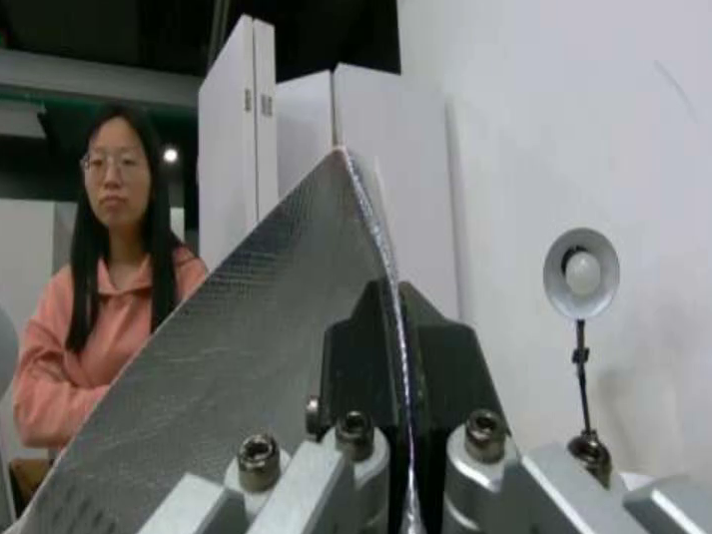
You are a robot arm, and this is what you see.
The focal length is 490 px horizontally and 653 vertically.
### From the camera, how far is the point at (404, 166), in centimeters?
Estimated at 163.0cm.

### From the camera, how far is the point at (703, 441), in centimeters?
Estimated at 88.6cm.

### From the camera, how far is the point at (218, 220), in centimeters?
Estimated at 145.5cm.

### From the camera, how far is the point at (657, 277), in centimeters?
Estimated at 102.5cm.

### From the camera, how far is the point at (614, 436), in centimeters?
Estimated at 111.6cm.

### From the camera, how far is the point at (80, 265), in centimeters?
Estimated at 105.1cm.

